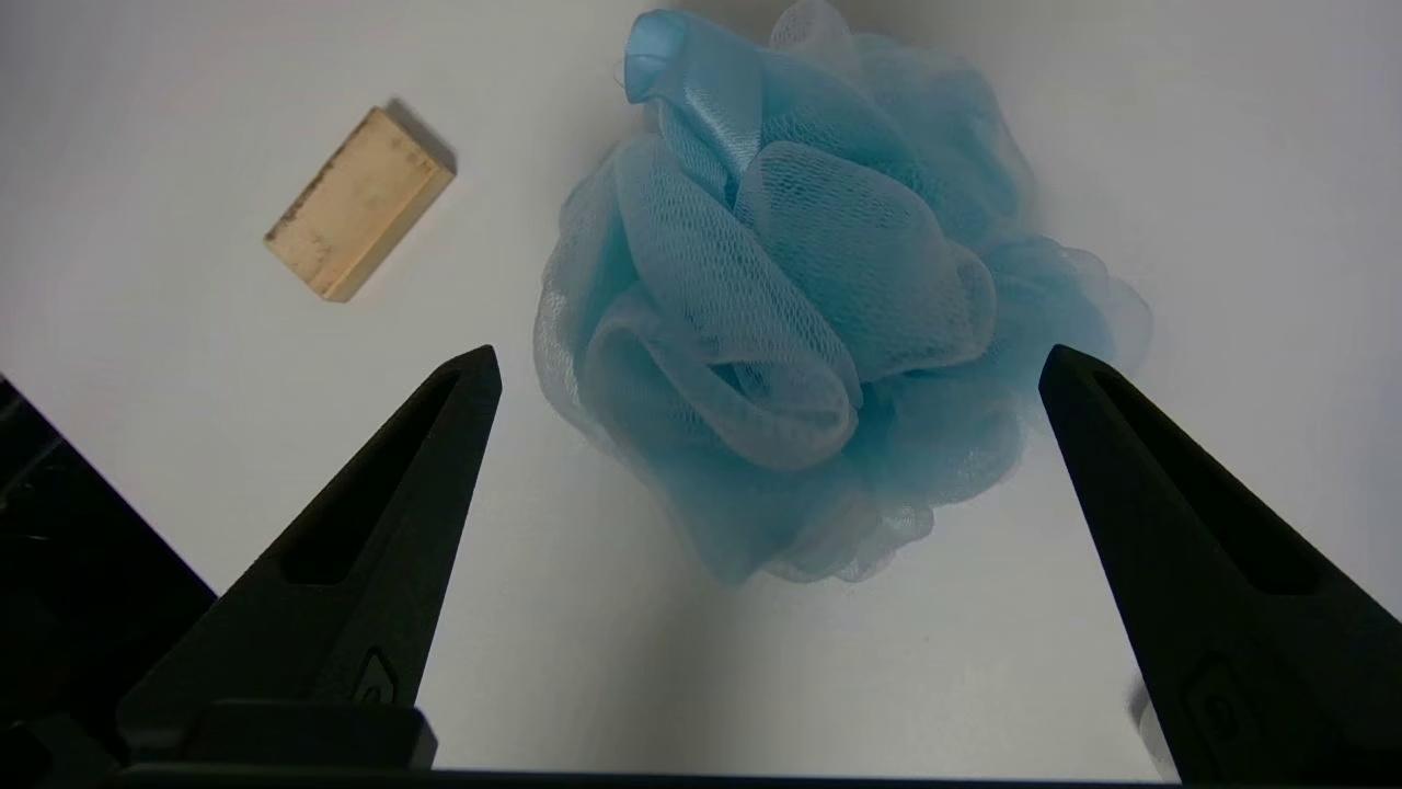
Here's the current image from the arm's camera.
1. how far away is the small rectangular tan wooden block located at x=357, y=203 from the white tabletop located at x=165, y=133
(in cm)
8.3 cm
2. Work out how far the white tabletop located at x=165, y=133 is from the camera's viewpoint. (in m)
0.251 m
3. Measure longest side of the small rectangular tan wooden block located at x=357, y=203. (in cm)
6.8 cm
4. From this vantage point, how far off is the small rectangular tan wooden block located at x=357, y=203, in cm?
23.6 cm
